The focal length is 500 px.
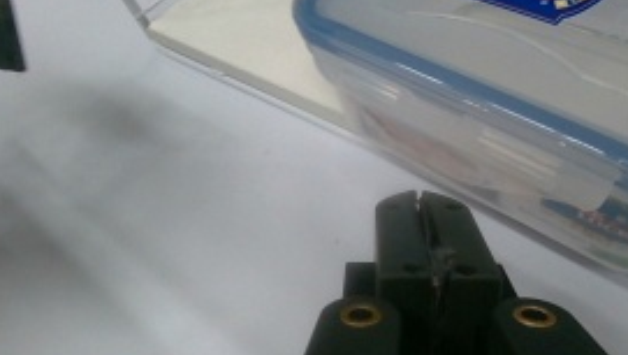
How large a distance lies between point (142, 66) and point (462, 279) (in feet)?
0.771

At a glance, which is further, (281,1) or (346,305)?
(281,1)

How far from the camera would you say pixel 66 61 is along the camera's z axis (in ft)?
0.963

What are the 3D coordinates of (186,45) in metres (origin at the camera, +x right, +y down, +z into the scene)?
(-0.058, -0.061, 0.246)

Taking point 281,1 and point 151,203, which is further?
point 281,1

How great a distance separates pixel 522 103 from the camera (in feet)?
0.331

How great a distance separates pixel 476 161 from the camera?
0.116 meters

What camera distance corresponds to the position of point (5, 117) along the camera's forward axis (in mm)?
274

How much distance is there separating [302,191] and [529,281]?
0.087m

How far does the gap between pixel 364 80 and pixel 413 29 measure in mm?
17

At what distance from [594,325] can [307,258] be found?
0.090 meters

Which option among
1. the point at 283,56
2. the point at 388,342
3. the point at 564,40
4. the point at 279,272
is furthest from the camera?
the point at 283,56

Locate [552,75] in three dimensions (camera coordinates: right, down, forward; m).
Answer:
(0.050, -0.022, 0.103)

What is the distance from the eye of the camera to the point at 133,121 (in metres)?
0.243

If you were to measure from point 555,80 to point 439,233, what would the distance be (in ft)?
0.143

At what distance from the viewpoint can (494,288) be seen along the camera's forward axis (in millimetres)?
75

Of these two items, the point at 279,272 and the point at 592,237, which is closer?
the point at 592,237

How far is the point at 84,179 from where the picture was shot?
22.7cm

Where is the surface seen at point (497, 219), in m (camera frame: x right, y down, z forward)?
(0.060, 0.013, 0.158)

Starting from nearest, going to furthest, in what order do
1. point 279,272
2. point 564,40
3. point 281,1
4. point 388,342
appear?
point 388,342
point 564,40
point 279,272
point 281,1

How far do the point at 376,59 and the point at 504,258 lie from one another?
0.073m

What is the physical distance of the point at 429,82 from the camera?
11.4cm

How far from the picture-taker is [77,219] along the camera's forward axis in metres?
0.213
